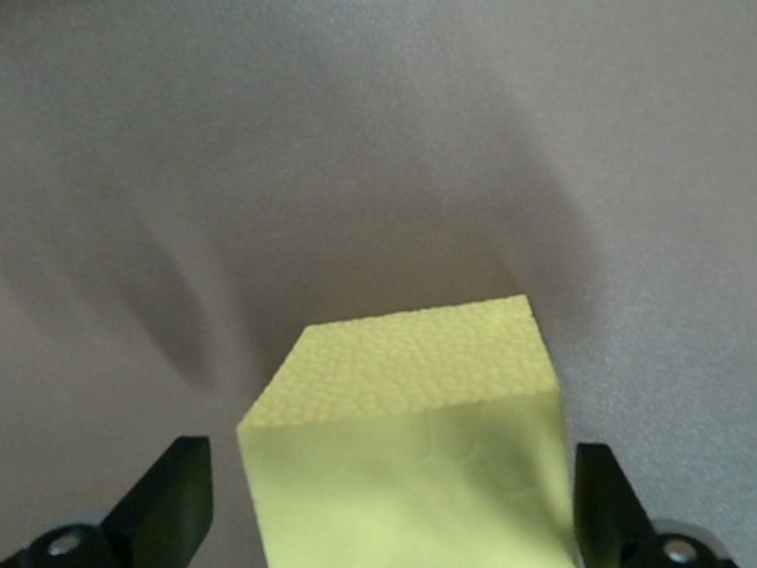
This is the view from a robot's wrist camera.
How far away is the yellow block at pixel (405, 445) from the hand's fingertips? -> I'd put it at 5.1 cm.
